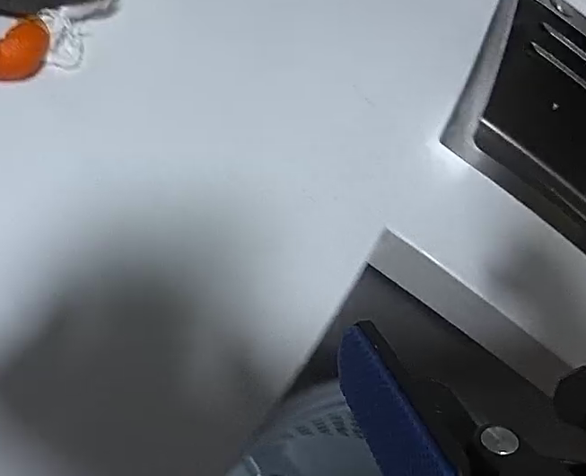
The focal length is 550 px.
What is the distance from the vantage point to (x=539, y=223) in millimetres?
366

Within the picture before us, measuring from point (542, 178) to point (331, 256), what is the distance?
0.689ft

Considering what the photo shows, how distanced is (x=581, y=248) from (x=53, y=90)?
0.38 meters

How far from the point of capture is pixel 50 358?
0.704 feet

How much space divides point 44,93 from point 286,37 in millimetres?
181

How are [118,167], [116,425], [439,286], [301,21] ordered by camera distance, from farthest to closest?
[301,21] → [439,286] → [118,167] → [116,425]

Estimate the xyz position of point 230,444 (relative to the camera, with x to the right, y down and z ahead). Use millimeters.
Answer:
(-23, 89, 225)

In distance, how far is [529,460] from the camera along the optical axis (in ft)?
0.26

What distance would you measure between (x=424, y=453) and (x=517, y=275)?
0.909 ft

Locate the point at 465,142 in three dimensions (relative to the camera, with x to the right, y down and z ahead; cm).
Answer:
(12.8, -6.5, 38.4)

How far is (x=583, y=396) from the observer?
13.9 centimetres

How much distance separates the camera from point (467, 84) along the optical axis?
42.6 cm

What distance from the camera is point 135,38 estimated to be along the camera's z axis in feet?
1.09

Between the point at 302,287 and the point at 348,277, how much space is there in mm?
28

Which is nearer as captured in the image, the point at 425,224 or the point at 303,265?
the point at 303,265

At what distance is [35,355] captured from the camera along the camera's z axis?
0.21m

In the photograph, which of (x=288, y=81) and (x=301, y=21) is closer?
(x=288, y=81)

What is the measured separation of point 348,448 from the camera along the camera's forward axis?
1.398ft

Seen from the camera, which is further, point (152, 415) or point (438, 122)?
point (438, 122)

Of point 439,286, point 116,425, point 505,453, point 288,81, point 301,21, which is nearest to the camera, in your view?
point 505,453

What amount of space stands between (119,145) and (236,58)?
0.11 meters

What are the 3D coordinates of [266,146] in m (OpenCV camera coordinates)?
(-0.015, -0.053, 0.318)

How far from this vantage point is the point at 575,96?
1.621 ft
